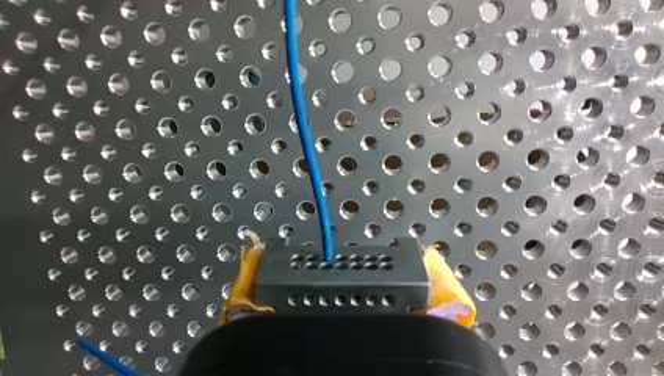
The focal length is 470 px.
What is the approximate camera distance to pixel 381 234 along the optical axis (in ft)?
0.702

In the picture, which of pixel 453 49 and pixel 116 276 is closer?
pixel 453 49

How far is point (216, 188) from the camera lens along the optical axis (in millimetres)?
216

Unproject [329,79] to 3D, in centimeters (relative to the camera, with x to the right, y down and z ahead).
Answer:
(-0.2, -5.2, 20.0)

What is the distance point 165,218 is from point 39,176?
0.206 ft

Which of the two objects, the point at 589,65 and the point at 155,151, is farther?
the point at 155,151

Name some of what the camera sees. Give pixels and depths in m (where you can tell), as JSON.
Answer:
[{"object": "blue cable", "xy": [309, 141]}, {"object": "black connector block", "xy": [340, 274], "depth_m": 0.119}]

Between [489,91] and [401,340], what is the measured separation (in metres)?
0.143

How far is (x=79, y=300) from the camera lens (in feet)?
0.781

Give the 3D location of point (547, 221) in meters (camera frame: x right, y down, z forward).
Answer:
(0.093, 0.009, 0.206)

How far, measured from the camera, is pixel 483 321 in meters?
0.220

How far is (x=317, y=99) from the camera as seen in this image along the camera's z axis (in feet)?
0.669

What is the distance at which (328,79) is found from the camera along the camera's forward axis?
7.86 inches

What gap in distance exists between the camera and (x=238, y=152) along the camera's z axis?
0.701 feet

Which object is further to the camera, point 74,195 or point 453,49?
point 74,195

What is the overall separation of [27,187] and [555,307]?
25.4 centimetres

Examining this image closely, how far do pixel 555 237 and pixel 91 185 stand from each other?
212 millimetres

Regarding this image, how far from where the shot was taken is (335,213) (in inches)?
8.42
